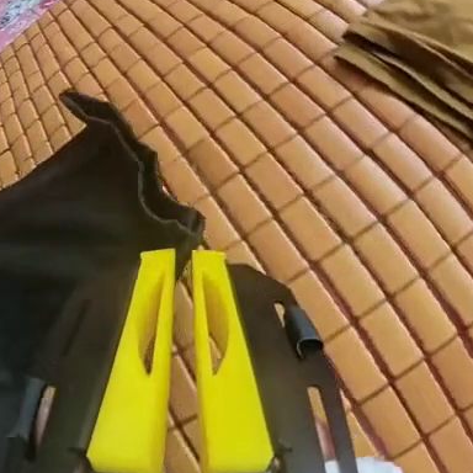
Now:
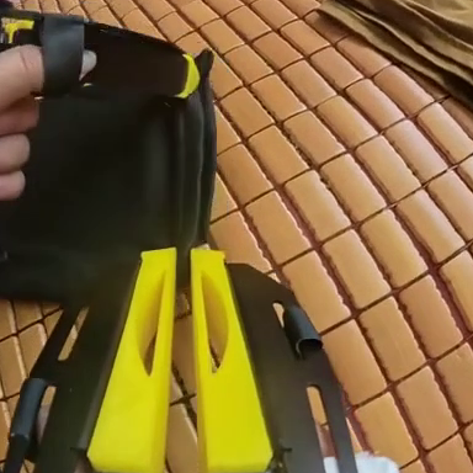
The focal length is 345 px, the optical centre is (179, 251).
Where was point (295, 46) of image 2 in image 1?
[315, 99]
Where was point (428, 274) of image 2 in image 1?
[456, 336]
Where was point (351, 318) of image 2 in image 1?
[389, 384]
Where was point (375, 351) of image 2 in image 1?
[408, 409]
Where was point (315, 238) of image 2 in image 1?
[352, 313]
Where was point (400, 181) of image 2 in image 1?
[430, 247]
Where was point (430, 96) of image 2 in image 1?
[456, 148]
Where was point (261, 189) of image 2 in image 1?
[299, 267]
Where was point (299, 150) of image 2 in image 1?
[332, 223]
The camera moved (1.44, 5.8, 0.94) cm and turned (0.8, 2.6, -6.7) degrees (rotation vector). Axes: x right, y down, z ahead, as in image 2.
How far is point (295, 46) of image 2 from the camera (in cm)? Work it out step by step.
Match in image 1: (315, 99)
Lens distortion: too large to triangulate
Depth ≈ 22.5 cm
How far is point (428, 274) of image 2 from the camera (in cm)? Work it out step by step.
Match in image 1: (456, 336)
Lens distortion: too large to triangulate
Depth ≈ 15.7 cm
